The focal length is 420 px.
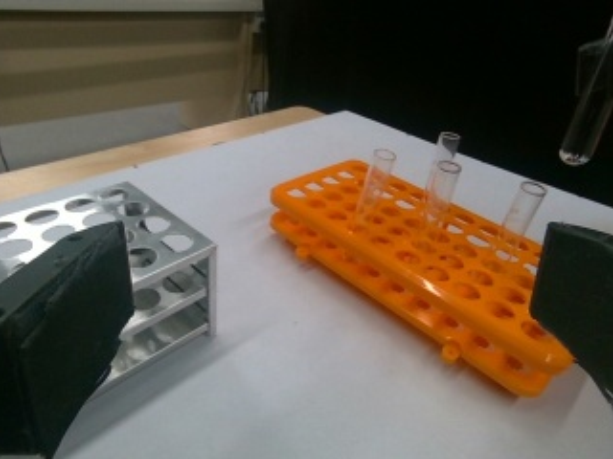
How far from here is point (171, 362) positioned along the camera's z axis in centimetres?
25.5

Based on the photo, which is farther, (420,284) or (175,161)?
(175,161)

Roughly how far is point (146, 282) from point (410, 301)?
18.1 cm

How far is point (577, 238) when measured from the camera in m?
0.083

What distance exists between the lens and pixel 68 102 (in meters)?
1.451

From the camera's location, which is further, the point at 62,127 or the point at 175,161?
the point at 62,127

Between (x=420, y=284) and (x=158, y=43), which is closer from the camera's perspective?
(x=420, y=284)

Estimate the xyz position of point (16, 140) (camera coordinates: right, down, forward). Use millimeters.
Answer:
(-1441, -443, 1985)

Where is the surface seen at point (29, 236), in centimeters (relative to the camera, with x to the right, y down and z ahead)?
(-15.5, 0.4, 22.4)

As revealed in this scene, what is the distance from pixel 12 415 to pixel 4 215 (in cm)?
38.1

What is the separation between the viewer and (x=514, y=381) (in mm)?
252

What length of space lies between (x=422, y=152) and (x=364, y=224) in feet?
1.046

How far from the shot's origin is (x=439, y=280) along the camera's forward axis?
0.292 m

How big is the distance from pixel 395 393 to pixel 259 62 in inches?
74.07

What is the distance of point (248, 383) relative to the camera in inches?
9.89

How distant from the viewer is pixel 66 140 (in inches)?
80.58

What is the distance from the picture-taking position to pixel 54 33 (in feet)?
4.323
